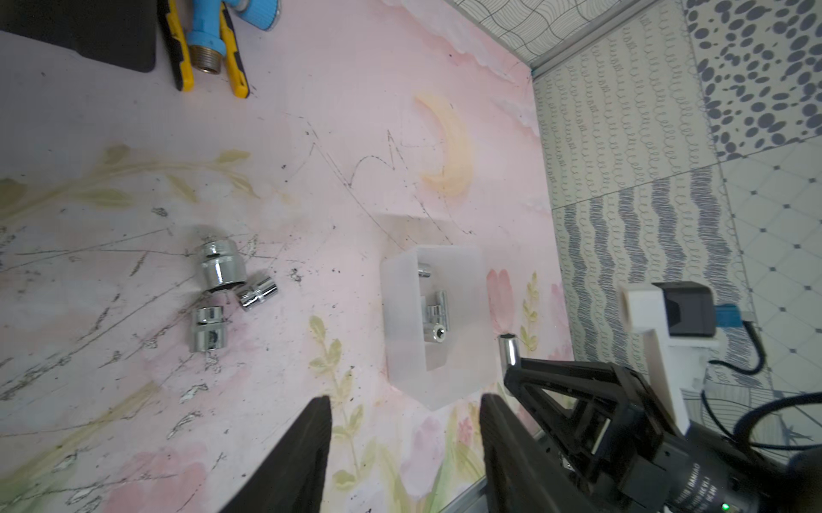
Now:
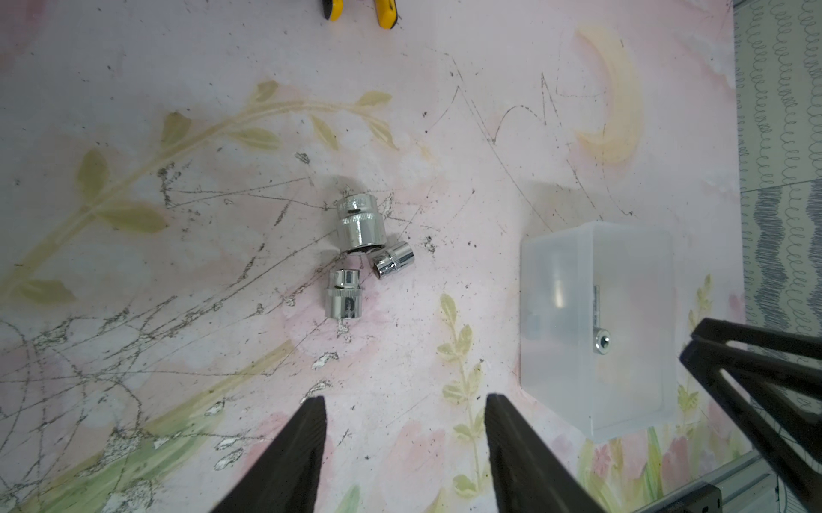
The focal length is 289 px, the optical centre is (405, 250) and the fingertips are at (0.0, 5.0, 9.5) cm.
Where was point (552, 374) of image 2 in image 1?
[405, 367]
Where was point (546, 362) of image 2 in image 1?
[401, 358]
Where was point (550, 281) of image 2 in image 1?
[398, 293]
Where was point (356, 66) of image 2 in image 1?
[212, 129]
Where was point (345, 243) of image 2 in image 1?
[205, 284]
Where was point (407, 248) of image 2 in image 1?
[270, 281]
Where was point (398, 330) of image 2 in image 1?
[269, 353]
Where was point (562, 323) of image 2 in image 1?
[407, 326]
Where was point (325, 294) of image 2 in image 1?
[189, 332]
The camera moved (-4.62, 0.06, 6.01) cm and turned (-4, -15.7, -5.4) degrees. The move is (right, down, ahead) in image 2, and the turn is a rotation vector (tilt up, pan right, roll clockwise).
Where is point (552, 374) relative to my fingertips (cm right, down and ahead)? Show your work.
Same point in image 1: (405, 367)
Lens distortion: small
With the camera's turn undone = (405, 367) rotated by (4, 15.7, 5.4) degrees = (475, 351)
Disparity in x = 475 − 552 = -77 px
Pixels from centre = 475 − 405 = 70 px
Depth = (focal length × move right − pixels from centre × move ahead) / disparity = (289 × (-4.62) − 70 × 6.01) / (-77) = (-1335.18 − 420.7) / (-77) = -1755.88 / (-77) = 22.8 cm
Right of the camera ≈ 11.6 cm
Down from the camera ≈ 9.3 cm
Offset = (right, down, depth) − fingertips = (11.6, 9.3, 22.8) − (0.0, 5.0, 9.5) = (11.6, 4.3, 13.3) cm
Between the fingers? no
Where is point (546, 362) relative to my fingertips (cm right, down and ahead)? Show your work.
Same point in image 1: (401, 358)
Lens distortion: small
With the camera's turn undone = (401, 358) rotated by (4, 15.7, 5.4) degrees = (471, 341)
Disparity in x = 471 − 546 = -75 px
Pixels from centre = 471 − 405 = 66 px
Depth = (focal length × move right − pixels from centre × move ahead) / disparity = (289 × (-4.62) − 66 × 6.01) / (-75) = (-1335.18 − 396.66) / (-75) = -1731.84 / (-75) = 23.1 cm
Right of the camera ≈ 11.4 cm
Down from the camera ≈ 8.5 cm
Offset = (right, down, depth) − fingertips = (11.4, 8.5, 23.1) − (0.0, 5.0, 9.5) = (11.4, 3.5, 13.6) cm
Between the fingers? no
